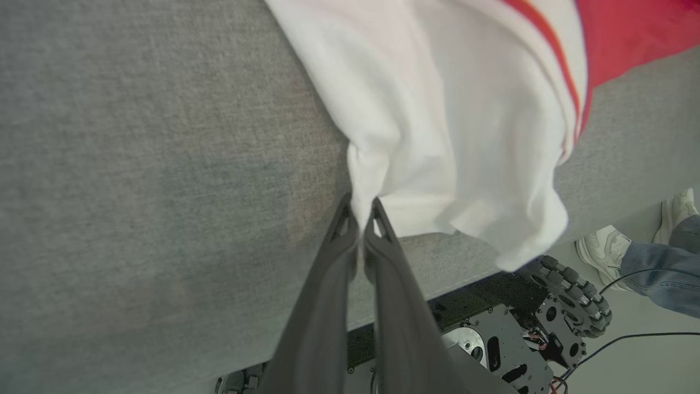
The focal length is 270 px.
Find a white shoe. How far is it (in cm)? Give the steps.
Location: (601, 247)
Opposite edges: (591, 265), (624, 235)
Size in the image = sqrt((624 - 591)^2 + (265 - 235)^2) = 45 px
Real size: about 10.1 cm
Depth = focal length * real size / size in the image = 270 * 10.1 / 45 = 60.6 cm
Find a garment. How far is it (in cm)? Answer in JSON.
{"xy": [645, 258], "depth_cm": 56.3}
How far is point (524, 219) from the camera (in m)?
0.086
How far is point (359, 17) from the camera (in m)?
0.084
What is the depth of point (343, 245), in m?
0.078
